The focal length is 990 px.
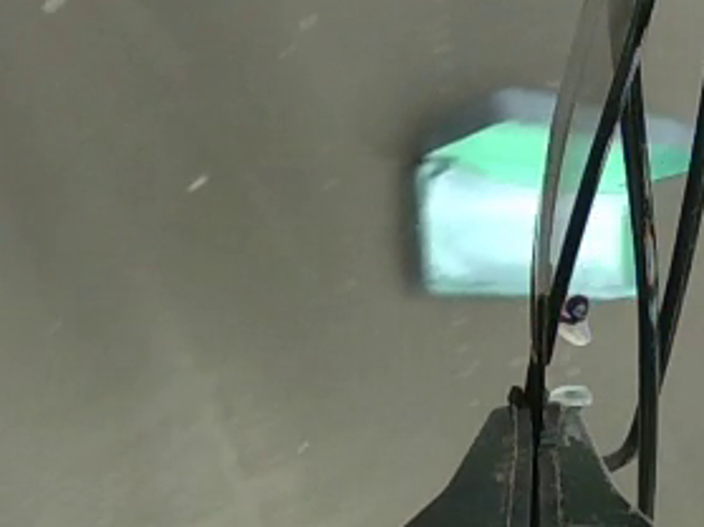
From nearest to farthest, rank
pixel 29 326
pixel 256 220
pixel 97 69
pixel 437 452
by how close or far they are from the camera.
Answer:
pixel 29 326 < pixel 97 69 < pixel 256 220 < pixel 437 452

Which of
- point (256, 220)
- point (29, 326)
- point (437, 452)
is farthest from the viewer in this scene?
point (437, 452)

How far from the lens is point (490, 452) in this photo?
4.75 inches

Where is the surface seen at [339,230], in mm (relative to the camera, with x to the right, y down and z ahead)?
(-5, -15, 477)

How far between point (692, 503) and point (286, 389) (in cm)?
28.4

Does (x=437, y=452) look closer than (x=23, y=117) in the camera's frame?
No

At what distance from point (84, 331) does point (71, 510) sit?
0.229 ft

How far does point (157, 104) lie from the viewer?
440 mm

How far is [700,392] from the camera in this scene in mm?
596

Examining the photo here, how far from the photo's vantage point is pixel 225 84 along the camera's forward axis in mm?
458

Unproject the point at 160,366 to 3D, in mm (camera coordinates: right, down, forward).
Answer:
(-77, 43, 426)

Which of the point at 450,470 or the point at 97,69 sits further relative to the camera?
the point at 450,470

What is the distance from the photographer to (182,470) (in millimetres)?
426

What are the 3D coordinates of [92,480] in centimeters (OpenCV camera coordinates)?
(-10.0, 8.6, 40.7)

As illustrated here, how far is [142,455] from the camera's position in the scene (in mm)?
418

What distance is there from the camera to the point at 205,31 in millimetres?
456

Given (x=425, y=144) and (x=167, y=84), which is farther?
(x=425, y=144)

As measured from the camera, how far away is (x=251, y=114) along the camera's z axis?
1.515ft

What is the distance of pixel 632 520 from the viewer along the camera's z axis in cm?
9.4

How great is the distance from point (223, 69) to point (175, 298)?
10.5 cm

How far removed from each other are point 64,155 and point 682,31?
15.88 inches

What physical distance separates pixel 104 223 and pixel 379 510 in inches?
7.09

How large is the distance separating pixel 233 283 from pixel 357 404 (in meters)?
0.08
